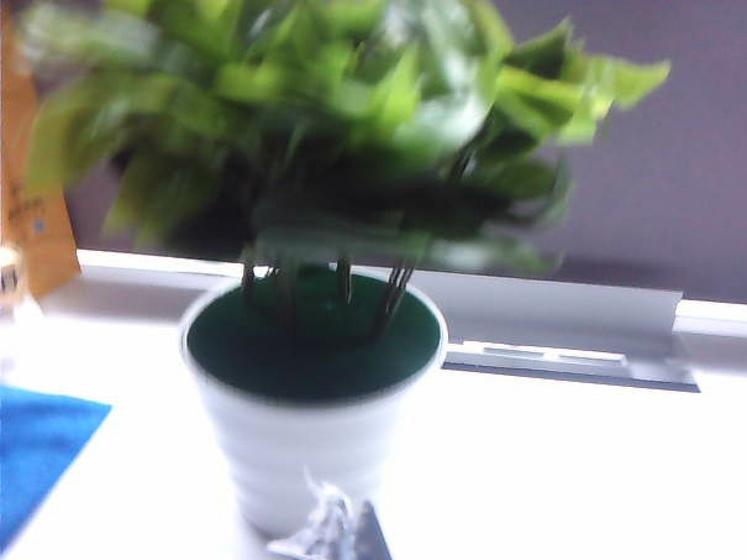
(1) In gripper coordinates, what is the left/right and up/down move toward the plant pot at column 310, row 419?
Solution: 0.040 metres to the left, 0.109 metres down.
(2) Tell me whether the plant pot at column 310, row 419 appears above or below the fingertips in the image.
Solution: Above.
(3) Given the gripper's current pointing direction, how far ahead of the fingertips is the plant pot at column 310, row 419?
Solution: 0.151 metres.
